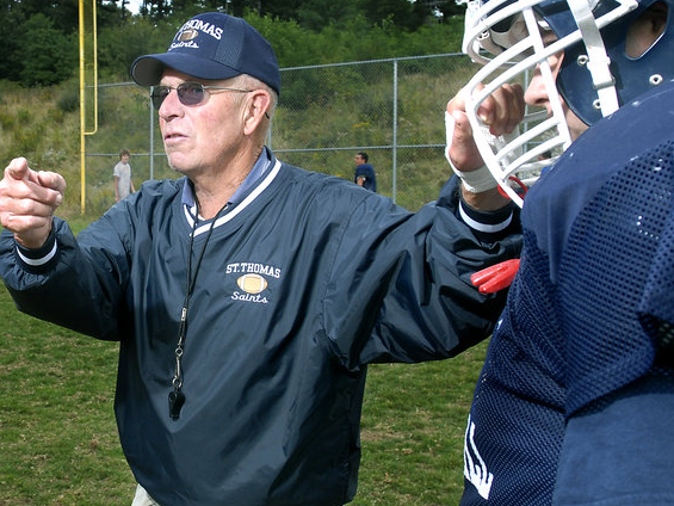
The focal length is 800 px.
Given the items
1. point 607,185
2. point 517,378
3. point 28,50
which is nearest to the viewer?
point 607,185

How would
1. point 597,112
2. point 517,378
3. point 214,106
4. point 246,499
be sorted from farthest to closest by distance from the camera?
point 214,106 > point 246,499 > point 597,112 > point 517,378

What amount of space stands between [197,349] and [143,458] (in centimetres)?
36

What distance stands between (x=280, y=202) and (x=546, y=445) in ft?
5.11

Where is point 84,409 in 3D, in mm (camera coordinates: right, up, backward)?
(-1898, -1178, -5956)

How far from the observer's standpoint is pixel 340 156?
650 inches

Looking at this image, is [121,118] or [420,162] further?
[121,118]

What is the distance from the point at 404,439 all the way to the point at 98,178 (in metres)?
16.5

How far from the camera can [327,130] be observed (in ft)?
56.2

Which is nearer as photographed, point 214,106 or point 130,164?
point 214,106

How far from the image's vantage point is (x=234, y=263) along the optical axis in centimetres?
233

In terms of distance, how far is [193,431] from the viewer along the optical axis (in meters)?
2.21

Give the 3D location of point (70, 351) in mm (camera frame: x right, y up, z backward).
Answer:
(-2560, -948, -7625)

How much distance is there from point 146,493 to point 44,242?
2.87 feet

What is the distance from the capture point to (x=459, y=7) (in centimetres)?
4104

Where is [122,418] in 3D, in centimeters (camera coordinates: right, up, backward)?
(-66, -51, -243)

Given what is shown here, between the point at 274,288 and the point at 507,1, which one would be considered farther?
the point at 274,288

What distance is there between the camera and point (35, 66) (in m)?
44.0

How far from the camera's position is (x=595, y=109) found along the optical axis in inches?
46.3

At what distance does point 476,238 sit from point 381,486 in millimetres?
3193

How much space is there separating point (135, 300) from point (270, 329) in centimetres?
48

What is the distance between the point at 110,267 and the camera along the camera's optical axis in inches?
95.3

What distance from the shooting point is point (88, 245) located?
2.43 metres
